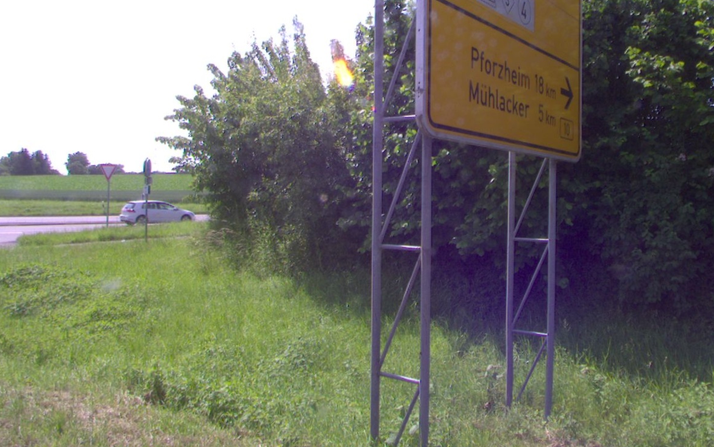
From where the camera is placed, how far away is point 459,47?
3.81 metres

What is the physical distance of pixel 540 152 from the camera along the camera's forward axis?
4.82 metres

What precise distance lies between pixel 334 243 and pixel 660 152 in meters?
6.53

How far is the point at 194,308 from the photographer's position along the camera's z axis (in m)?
9.36

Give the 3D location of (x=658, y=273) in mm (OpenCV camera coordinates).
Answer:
(3465, 559, 6625)

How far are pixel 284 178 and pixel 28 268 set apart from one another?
5191 mm

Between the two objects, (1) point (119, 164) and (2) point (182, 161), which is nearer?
(2) point (182, 161)

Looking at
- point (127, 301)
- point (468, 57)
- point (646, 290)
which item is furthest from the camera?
point (127, 301)

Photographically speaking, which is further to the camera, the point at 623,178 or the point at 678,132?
the point at 623,178

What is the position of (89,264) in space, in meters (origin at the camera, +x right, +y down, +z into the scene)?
(-5.92, 0.87, 13.97)

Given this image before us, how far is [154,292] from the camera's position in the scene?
34.0 feet

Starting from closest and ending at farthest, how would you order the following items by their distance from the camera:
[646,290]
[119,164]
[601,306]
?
[646,290] → [601,306] → [119,164]

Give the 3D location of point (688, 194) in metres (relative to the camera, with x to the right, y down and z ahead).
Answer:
(4.20, -0.35, 7.23)

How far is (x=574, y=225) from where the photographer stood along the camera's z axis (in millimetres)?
6847

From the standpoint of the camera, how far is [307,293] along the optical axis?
9.86 metres

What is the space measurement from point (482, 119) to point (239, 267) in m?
8.98

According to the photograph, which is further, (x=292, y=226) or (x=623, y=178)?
(x=292, y=226)

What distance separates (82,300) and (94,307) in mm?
885

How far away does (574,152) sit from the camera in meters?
5.39

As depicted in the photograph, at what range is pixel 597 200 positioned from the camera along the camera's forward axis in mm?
7517

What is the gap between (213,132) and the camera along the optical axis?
45.3 ft

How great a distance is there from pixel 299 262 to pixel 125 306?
130 inches

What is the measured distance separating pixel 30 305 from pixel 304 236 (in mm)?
4595
